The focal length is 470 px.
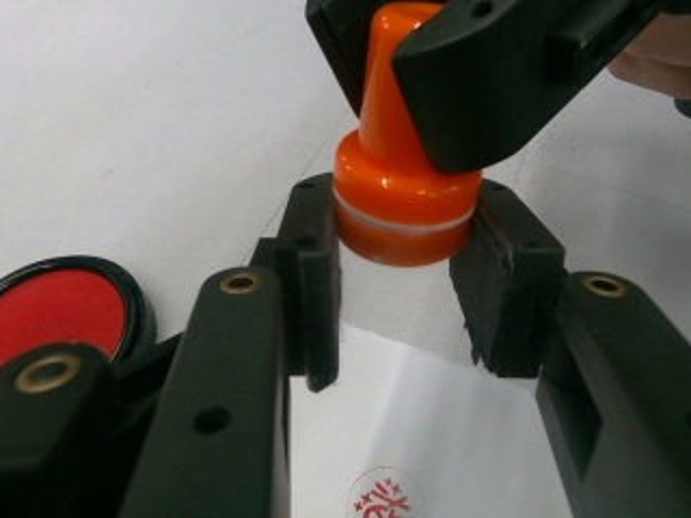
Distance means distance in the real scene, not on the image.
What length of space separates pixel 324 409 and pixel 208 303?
0.100 meters

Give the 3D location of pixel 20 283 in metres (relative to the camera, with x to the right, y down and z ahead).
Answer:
(-0.122, 0.009, 0.180)

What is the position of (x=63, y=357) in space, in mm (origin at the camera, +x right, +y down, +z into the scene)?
(-36, 12, 60)

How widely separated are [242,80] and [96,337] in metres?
0.163

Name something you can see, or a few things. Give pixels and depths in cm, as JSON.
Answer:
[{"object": "orange stamp", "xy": [404, 199], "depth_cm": 8.6}]

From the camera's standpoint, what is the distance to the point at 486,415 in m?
0.155

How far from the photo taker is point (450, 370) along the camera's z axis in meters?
0.165

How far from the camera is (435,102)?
0.064 meters

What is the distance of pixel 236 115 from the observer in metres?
0.247

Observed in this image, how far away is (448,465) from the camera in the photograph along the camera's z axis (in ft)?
0.483

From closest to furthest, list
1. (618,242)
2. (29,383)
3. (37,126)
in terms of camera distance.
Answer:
(29,383) < (618,242) < (37,126)

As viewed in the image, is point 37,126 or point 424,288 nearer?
point 424,288

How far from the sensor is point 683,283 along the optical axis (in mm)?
179

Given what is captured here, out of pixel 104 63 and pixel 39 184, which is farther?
pixel 104 63

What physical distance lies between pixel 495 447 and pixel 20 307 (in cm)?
17.4

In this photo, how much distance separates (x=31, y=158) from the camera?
23.6 cm

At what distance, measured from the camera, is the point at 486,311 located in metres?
0.088

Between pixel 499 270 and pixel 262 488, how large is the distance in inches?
2.18
